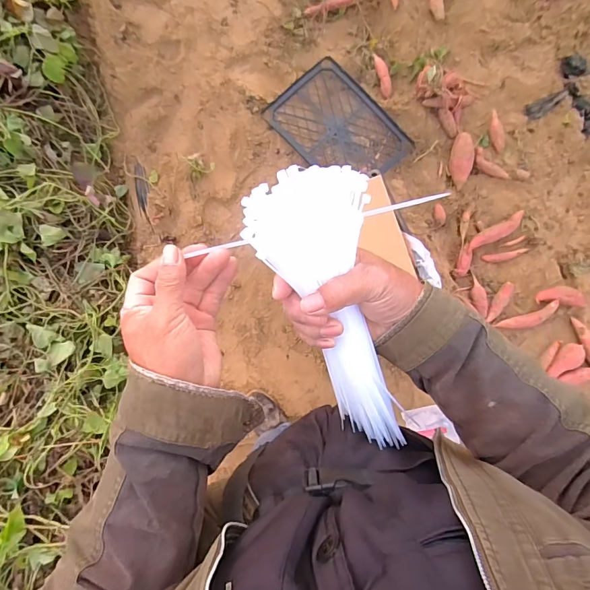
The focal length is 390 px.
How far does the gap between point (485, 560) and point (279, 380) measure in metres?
1.17

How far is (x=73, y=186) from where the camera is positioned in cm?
129.2

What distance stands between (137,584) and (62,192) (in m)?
1.25

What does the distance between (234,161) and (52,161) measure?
617 mm

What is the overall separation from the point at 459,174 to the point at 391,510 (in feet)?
4.60

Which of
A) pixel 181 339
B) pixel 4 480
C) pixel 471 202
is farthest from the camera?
pixel 471 202

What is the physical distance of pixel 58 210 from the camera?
48.85 inches

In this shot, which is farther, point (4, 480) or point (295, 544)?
point (4, 480)

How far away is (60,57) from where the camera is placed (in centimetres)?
134.5

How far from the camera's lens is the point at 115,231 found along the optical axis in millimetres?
1392

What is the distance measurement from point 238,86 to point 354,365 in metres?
1.47

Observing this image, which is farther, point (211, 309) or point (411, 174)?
point (411, 174)

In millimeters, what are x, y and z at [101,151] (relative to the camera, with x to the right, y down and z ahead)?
(-722, -536, 1452)

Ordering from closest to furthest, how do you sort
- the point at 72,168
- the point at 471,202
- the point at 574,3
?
the point at 72,168 → the point at 471,202 → the point at 574,3

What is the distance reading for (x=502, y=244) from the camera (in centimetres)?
142.5

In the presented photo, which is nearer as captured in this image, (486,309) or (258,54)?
(486,309)

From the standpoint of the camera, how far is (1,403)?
1.16 meters

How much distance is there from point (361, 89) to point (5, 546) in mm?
1773

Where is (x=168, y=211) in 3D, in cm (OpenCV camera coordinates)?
(-47.1, -31.1, 144.4)

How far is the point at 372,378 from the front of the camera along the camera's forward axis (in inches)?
14.05

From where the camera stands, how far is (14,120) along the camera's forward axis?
1.25 m

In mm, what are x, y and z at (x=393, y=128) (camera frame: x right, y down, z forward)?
(369, -624, 1458)

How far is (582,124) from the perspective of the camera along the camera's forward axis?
146.6 centimetres
